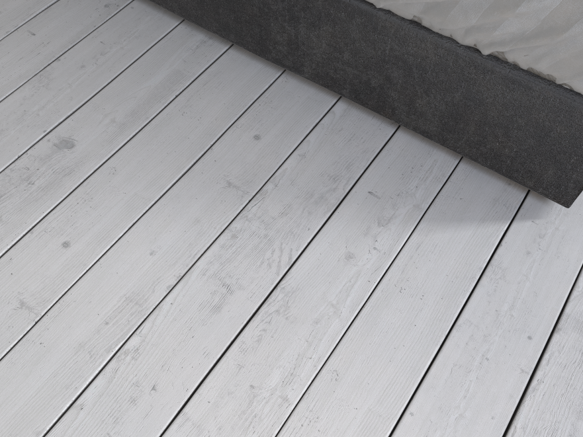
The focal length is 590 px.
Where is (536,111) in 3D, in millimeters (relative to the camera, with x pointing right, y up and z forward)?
(486, 213, 1155)

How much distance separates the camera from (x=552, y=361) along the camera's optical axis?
1.14 meters

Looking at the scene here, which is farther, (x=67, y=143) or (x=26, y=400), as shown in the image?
(x=67, y=143)

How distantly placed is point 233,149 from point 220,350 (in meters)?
0.51

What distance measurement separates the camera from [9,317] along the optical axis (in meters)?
1.19

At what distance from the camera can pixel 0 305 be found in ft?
3.94

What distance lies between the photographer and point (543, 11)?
1009 mm

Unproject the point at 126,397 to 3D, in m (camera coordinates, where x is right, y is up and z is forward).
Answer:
(-0.31, -0.33, 1.10)

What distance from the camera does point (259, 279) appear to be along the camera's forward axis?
1.24m

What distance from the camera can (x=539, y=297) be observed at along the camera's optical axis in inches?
47.8

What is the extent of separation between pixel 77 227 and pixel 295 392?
60 centimetres

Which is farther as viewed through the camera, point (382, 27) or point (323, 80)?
point (323, 80)

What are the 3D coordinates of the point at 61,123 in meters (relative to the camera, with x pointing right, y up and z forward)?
(-0.57, 0.24, 1.46)

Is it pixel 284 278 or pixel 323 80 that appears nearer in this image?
pixel 284 278

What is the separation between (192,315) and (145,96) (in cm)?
63

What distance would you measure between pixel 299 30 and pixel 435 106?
367 millimetres

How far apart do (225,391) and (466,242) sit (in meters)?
0.61

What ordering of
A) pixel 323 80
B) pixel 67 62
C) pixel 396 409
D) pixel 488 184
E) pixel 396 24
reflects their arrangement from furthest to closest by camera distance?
pixel 67 62 → pixel 323 80 → pixel 488 184 → pixel 396 24 → pixel 396 409

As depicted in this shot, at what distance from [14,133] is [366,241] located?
35.0 inches

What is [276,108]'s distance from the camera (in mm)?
1495

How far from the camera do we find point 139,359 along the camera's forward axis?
114cm

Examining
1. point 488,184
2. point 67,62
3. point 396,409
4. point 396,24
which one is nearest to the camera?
point 396,409

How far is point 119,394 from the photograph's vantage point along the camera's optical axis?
1105 mm
